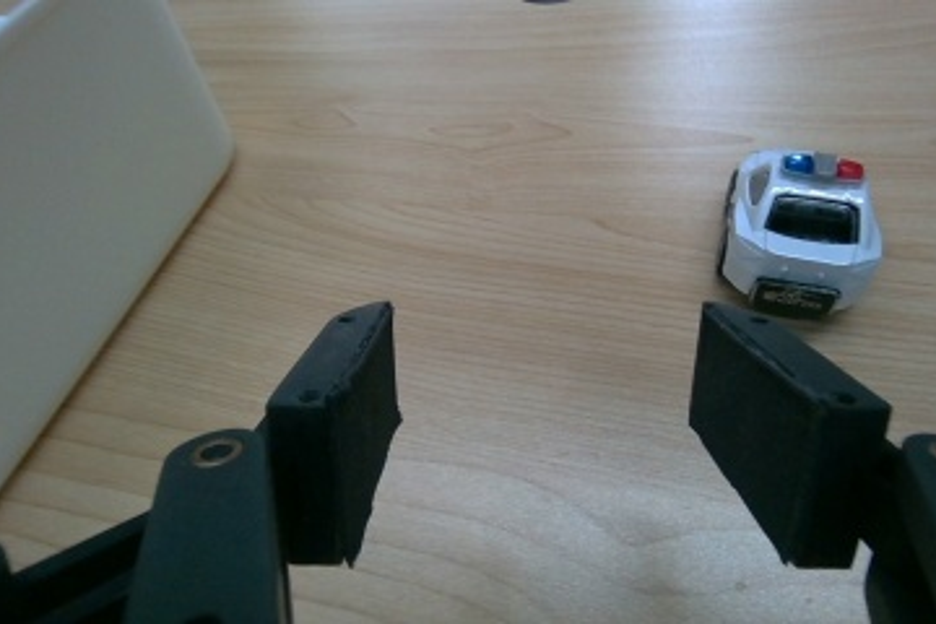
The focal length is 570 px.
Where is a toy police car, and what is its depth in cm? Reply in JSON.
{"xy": [802, 250], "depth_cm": 15.4}
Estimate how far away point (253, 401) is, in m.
0.179
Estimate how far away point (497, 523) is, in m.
0.148
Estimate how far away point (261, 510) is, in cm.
5.8
